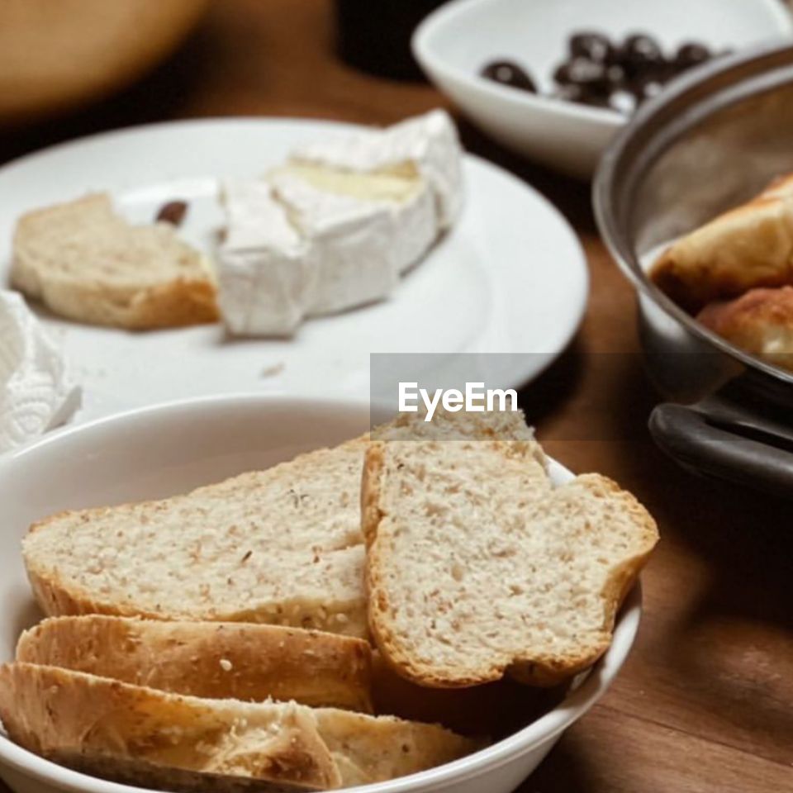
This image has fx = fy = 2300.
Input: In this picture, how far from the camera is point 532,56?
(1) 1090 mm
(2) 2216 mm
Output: 1
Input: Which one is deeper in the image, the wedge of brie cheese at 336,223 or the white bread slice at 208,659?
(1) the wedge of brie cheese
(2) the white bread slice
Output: 1
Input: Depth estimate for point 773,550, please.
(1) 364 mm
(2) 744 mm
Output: 2
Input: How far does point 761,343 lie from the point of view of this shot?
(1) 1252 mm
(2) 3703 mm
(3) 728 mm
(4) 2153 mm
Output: 3
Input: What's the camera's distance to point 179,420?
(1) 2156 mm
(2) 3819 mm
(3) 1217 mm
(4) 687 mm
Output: 4
